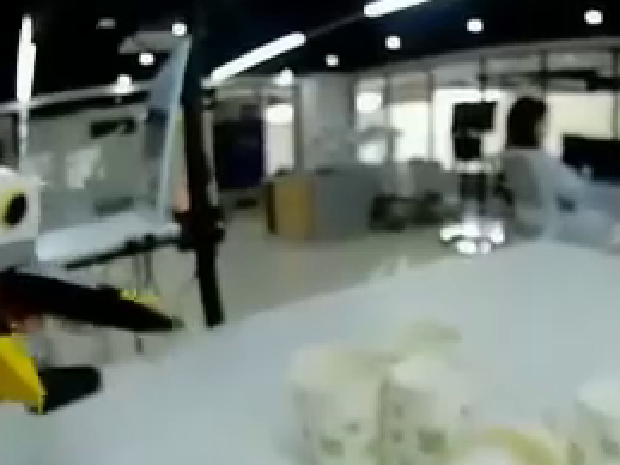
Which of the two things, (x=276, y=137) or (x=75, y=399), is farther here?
(x=276, y=137)

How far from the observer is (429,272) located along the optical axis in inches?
36.27

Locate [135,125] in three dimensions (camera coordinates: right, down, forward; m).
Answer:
(-2.144, -1.351, 5.861)

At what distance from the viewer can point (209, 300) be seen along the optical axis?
847 mm

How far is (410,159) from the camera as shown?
5.687m

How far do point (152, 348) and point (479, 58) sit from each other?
19.145 feet

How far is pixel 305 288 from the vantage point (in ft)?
12.530

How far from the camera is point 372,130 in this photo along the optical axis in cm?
567.7

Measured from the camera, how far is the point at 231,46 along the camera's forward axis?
232.52 inches

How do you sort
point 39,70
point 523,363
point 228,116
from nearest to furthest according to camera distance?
point 523,363 < point 39,70 < point 228,116

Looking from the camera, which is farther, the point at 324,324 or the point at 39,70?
the point at 39,70

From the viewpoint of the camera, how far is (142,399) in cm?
50.3

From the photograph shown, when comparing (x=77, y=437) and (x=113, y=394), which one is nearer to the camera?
(x=77, y=437)

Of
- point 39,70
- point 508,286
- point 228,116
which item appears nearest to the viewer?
point 508,286

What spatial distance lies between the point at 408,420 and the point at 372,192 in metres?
5.334

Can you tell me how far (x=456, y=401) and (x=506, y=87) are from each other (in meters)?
5.873

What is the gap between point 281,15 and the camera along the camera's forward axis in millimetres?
5277

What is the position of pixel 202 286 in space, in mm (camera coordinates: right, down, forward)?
(-182, 84, 843)

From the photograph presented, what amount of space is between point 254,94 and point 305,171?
1220 mm

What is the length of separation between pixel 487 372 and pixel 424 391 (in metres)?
0.224

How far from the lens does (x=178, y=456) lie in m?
0.386

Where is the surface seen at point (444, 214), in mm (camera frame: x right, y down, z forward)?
(1471, -218, 5521)

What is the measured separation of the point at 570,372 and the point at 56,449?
0.525 metres
